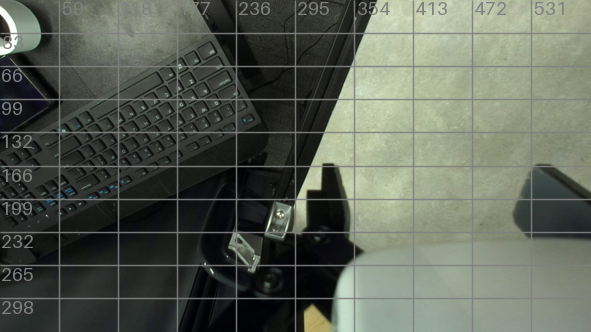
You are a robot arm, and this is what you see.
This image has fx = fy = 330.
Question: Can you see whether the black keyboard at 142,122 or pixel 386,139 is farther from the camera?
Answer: The black keyboard at 142,122

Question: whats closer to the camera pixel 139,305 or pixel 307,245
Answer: Pixel 307,245

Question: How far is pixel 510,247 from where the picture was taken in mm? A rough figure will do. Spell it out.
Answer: Eighty millimetres

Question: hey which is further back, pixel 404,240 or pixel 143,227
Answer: Pixel 143,227

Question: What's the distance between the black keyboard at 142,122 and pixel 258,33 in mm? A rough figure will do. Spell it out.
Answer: Seven hundred forty-seven millimetres

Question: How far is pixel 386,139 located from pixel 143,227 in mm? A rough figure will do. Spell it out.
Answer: Seven hundred forty-four millimetres

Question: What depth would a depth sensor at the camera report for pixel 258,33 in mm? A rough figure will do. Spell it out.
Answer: One thousand eighty-six millimetres

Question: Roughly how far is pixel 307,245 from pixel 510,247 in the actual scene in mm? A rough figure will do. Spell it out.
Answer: Fifty-four millimetres

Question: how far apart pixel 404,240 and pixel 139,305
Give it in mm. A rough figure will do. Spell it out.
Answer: Five hundred sixty-one millimetres

